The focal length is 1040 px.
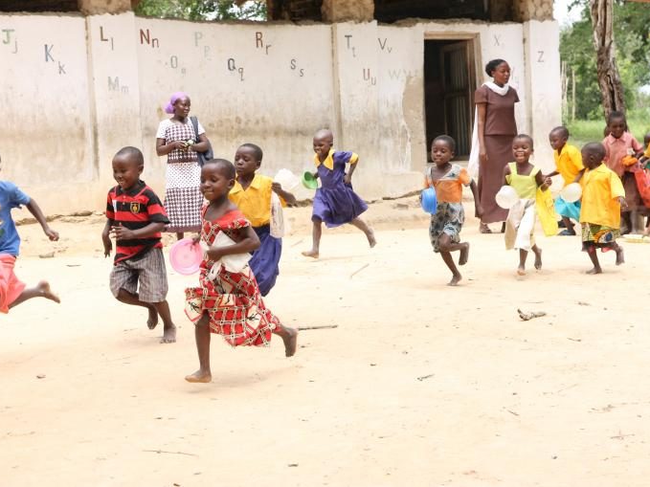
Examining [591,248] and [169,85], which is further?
[169,85]

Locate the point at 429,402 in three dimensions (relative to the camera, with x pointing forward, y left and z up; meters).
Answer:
(4.19, -0.42, -0.64)

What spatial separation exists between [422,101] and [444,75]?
2066 millimetres

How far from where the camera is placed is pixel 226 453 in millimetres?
3580

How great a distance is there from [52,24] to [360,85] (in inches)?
145

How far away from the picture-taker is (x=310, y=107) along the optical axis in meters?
12.1

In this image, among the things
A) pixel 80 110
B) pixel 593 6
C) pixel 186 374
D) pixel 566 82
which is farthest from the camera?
pixel 566 82

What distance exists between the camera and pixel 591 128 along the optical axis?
92.0 feet

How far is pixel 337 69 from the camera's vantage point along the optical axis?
12157mm

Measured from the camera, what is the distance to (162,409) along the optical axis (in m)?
4.20

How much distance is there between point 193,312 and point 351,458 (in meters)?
1.39

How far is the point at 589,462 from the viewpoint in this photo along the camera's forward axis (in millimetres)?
3368

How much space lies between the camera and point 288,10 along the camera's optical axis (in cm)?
1428

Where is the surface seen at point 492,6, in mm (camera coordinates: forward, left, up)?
(13761, -2220, 3146)

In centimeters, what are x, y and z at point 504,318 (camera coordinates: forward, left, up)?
(597, -104, -43)

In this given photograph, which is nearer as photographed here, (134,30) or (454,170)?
(454,170)

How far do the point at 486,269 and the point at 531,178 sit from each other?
845 millimetres

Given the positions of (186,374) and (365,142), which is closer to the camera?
(186,374)

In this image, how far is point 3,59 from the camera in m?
10.2

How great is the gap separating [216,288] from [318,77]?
25.5 ft

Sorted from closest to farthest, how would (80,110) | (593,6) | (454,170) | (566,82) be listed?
(454,170)
(80,110)
(593,6)
(566,82)

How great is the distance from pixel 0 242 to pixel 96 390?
1125 mm

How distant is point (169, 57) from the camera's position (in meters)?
11.2
